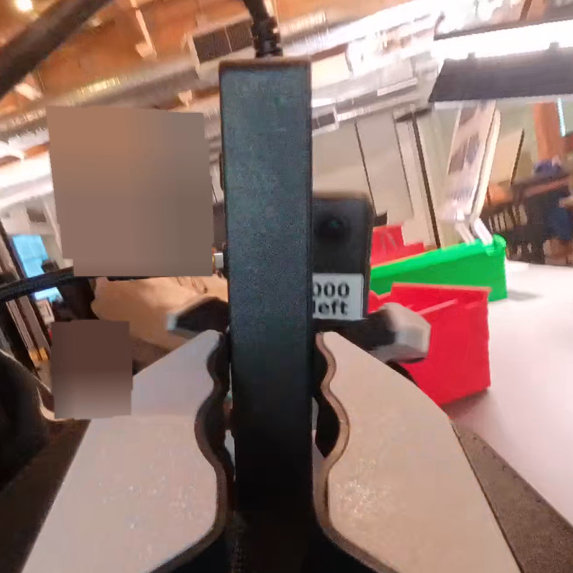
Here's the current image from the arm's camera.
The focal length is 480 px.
| the surface at 242,379 camera depth | 0.118 m |
| deeper object, the surface at 531,238 vs the surface at 430,454 | the surface at 531,238 |
| the surface at 491,69 z distance from camera | 0.823 m |
| 3D dist the surface at 430,454 to the surface at 333,509 | 0.023 m |
| the surface at 333,509 camera depth | 0.071 m |
